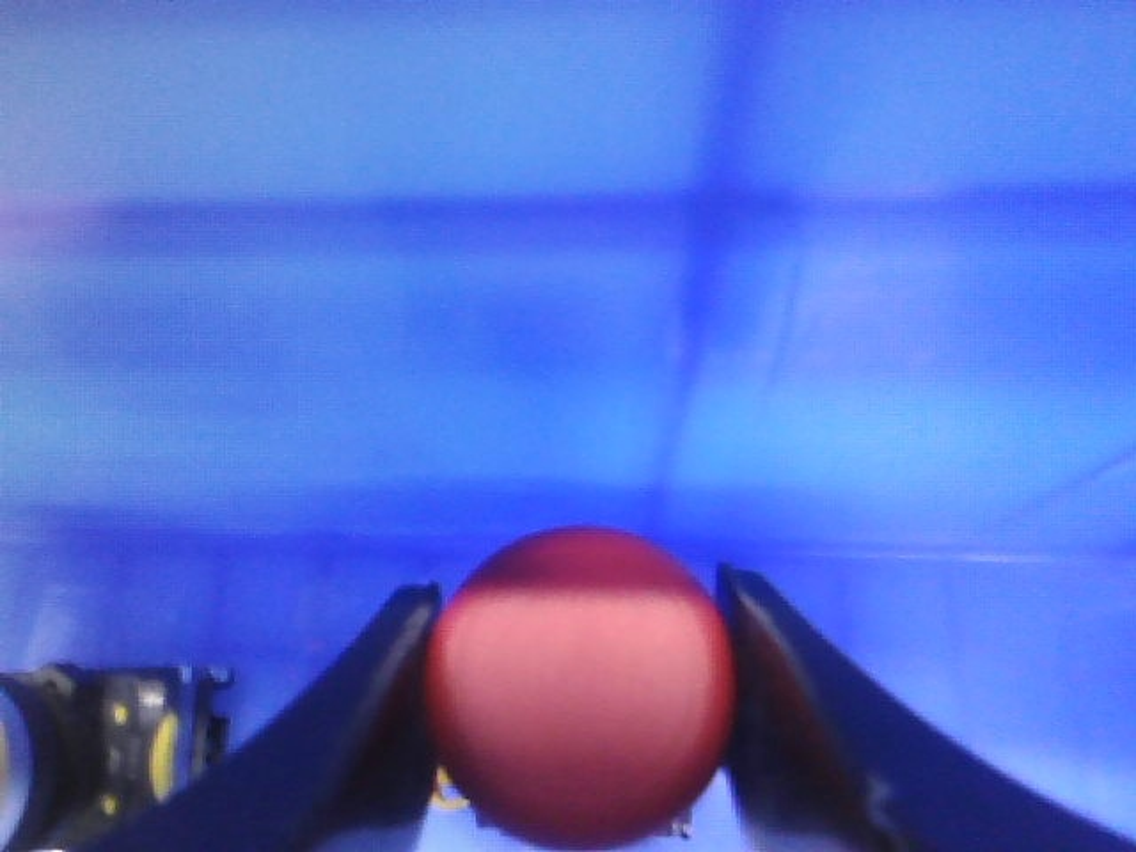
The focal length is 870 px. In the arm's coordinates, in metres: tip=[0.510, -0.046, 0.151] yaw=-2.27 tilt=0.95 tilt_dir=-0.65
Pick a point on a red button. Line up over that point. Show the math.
Red button: pixel (581, 682)
Where the gripper would land: (580, 643)
Gap right in the image ≈ 0.001 m
Gap up in the image ≈ -0.009 m
Image right, in the arm's axes = (cos(yaw), sin(yaw)) = (cos(-2.27), sin(-2.27)) = (-0.644, -0.765)
Image up, in the arm's axes = (-sin(yaw), cos(yaw)) = (0.765, -0.644)
Move = gap right × image right + gap up × image up = 0.001 × (-0.644, -0.765) + (-0.009) × (0.765, -0.644) = (-0.008, 0.005) m
Target = tip + move = (0.510, -0.046) + (-0.008, 0.005) = (0.502, -0.041) m
Distance to move = √((-0.008)² + 0.005²) = 0.009 m
Lined up already (within 0.02 m)? 0.009 < 0.02, so yes
